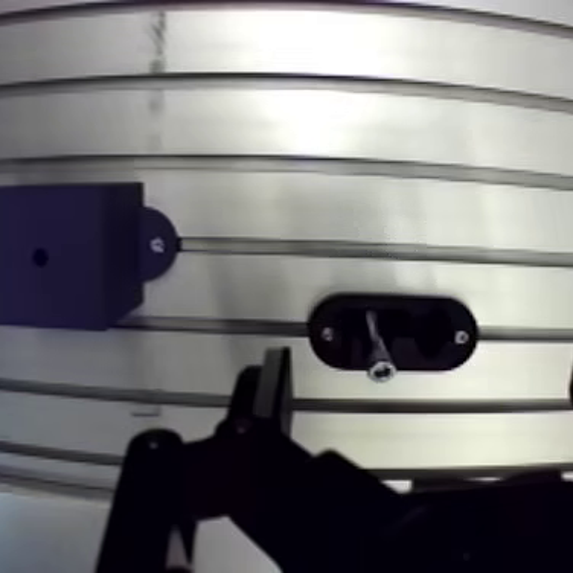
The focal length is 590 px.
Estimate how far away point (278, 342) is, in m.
0.36
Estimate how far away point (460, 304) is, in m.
0.35
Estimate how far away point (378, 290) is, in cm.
35.6
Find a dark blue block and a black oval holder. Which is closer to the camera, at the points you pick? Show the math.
Dark blue block: pixel (55, 255), depth ≈ 27.4 cm
Black oval holder: pixel (432, 334), depth ≈ 33.2 cm
Compare the depths: 27.4 < 33.2
Answer: dark blue block
